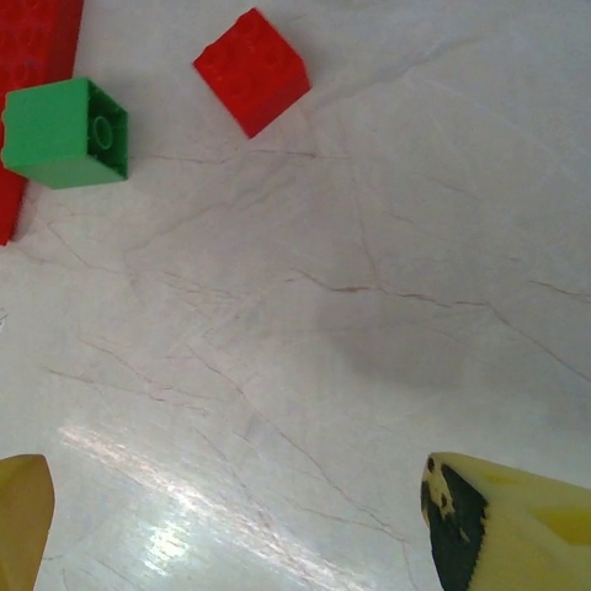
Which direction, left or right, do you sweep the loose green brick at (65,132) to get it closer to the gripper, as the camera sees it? Right
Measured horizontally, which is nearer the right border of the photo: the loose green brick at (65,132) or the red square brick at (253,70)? The red square brick
